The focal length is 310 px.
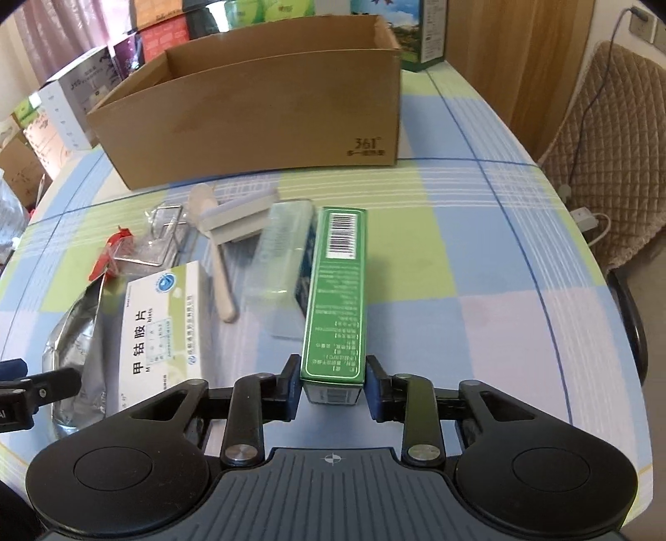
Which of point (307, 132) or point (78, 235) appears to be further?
point (78, 235)

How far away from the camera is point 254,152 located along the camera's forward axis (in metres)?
0.292

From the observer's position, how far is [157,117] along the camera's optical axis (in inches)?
9.52

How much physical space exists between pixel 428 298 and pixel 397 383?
13.7 cm

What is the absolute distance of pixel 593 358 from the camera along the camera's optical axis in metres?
0.178

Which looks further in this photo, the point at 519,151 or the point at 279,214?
the point at 519,151

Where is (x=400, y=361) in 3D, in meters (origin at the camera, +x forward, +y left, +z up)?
(0.200, -0.044, -0.049)

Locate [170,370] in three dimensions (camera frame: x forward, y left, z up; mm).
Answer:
(179, 107, -54)

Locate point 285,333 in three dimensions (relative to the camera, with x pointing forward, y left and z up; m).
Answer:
(0.205, 0.032, -0.031)

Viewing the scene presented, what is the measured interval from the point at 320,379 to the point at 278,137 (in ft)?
0.811

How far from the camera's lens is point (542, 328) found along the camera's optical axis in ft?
0.654

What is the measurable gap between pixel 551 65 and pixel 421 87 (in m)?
0.528

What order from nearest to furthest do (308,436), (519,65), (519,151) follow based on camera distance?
1. (308,436)
2. (519,151)
3. (519,65)

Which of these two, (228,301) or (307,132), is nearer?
(228,301)

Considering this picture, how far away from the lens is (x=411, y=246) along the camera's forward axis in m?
0.251

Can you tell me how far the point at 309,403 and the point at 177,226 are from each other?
200 millimetres

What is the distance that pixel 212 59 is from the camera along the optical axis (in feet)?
1.163

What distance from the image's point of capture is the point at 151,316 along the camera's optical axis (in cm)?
20.3

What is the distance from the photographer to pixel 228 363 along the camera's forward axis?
20.7 centimetres

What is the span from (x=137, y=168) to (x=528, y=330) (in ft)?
1.421

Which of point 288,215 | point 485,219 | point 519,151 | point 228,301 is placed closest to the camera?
point 288,215

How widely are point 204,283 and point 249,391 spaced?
0.542ft

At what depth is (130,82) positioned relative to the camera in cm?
27.6
